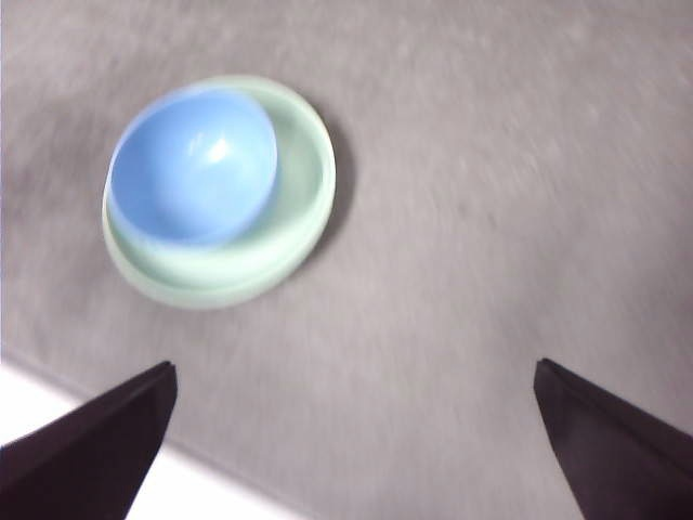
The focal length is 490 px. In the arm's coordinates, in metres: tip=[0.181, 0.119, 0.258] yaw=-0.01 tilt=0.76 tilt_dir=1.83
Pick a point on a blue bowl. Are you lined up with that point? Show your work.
Blue bowl: pixel (193, 170)
Going straight down, the gripper lands at: (435, 417)
Offset right in the image ≈ -0.192 m
Offset up in the image ≈ 0.197 m
Image right, in the arm's axes = (cos(yaw), sin(yaw)) = (cos(-0.01), sin(-0.01)) = (1.000, -0.010)
Image up, in the arm's axes = (-sin(yaw), cos(yaw)) = (0.010, 1.000)
Move = offset right · image right + offset up · image up = -0.192 · (1.000, -0.010) + 0.197 · (0.010, 1.000) = (-0.190, 0.199) m
Target = tip + move = (0.181, 0.119) + (-0.190, 0.199) = (-0.009, 0.318) m
Length of the move = √((-0.190)² + 0.199²) = 0.275 m
Lined up (within 0.02 m)? 0.275 ≥ 0.02, so no
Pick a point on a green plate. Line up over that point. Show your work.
Green plate: pixel (193, 278)
Going straight down, the gripper lands at: (435, 417)
Offset right in the image ≈ -0.191 m
Offset up in the image ≈ 0.107 m
Image right, in the arm's axes = (cos(yaw), sin(yaw)) = (cos(-0.01), sin(-0.01)) = (1.000, -0.010)
Image up, in the arm's axes = (-sin(yaw), cos(yaw)) = (0.010, 1.000)
Move = offset right · image right + offset up · image up = -0.191 · (1.000, -0.010) + 0.107 · (0.010, 1.000) = (-0.190, 0.109) m
Target = tip + move = (0.181, 0.119) + (-0.190, 0.109) = (-0.009, 0.228) m
Length of the move = √((-0.190)² + 0.109²) = 0.219 m
Already lined up (within 0.02 m)? 0.219 ≥ 0.02, so no
